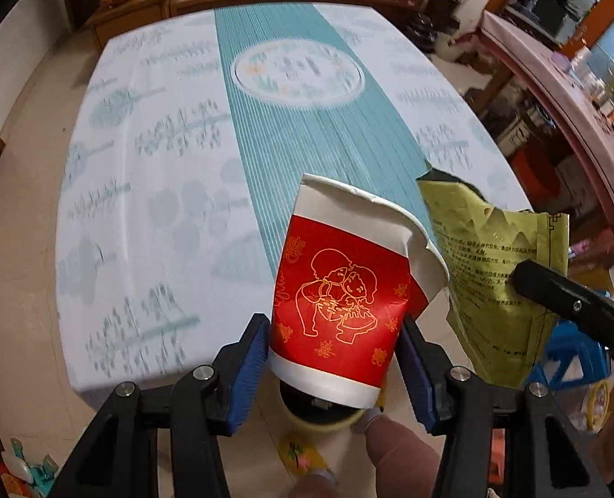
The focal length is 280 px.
Which one is closer up, point (335, 348) or point (173, 377)?
(A) point (173, 377)
(B) point (335, 348)
(B) point (335, 348)
What's the range from the camera to point (110, 275)?
(A) 22.3 cm
(B) 46.4 cm
(C) 10.7 cm
(A) 22.3 cm
Which is at a greater distance from the camera, point (327, 331) or point (285, 211)?
(A) point (285, 211)
(B) point (327, 331)
(A) point (285, 211)
Does point (240, 136) appear deeper in the image than point (451, 247)?
(A) No
(B) Yes
(B) Yes
What distance is there between point (110, 275) and point (451, 247)?
(A) 14.3 cm
(B) 28.6 cm
(B) 28.6 cm
Report the point-to-point distance between point (173, 377) and point (285, 211).
(A) 4.1 cm
(B) 8.8 cm
(C) 1.9 cm
(D) 18.9 cm
(D) 18.9 cm
